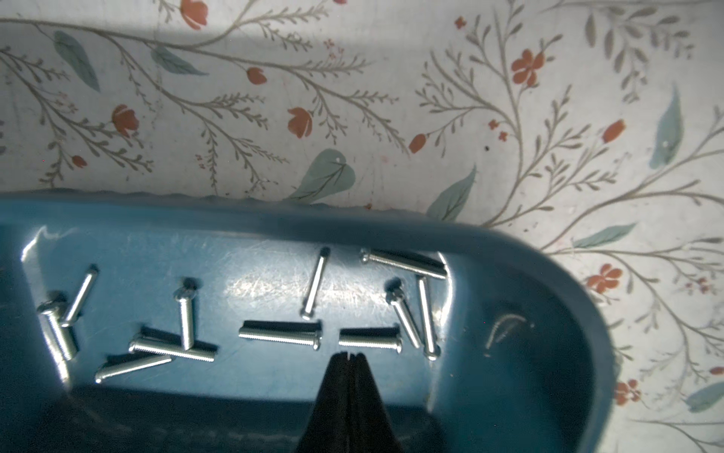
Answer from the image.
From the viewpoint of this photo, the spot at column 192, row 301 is 13.4 cm away.
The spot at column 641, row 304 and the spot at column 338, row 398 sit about 16.9 cm from each other.
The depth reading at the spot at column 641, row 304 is 13.4 cm.
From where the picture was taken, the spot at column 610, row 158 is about 11.6 cm away.
